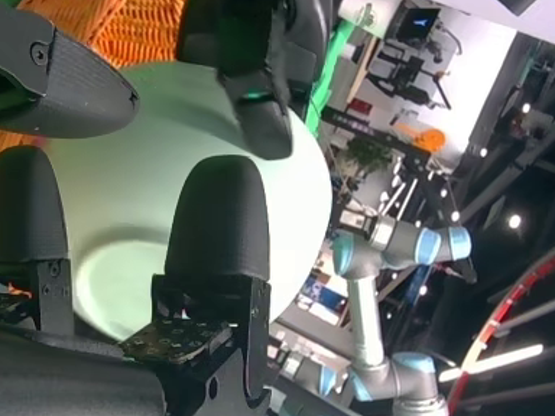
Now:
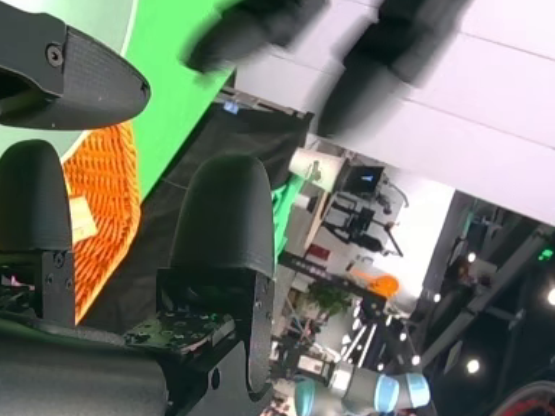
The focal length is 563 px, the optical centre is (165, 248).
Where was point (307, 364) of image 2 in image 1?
[348, 219]
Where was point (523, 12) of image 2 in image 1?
out of view
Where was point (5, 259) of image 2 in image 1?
moved
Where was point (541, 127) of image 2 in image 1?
out of view
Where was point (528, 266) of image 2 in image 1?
out of view
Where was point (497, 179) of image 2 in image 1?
out of view
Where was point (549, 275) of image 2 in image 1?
out of view
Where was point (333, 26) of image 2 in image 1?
out of view
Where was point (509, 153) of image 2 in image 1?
out of view
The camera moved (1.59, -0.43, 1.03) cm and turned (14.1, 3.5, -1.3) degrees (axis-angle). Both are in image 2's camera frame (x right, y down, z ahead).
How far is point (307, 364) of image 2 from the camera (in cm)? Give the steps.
In image 1: (348, 219)
Lens distortion: small
Corrected for the turn = (348, 219) rotated by (-14.1, -3.5, 1.3) degrees = (313, 362)
Shift in x = 313 − 307 = 6 px, too small to triangulate
Depth ≈ 120.5 cm
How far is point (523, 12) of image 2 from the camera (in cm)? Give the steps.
In image 1: out of view, so can't triangulate
Depth ≈ 175.8 cm
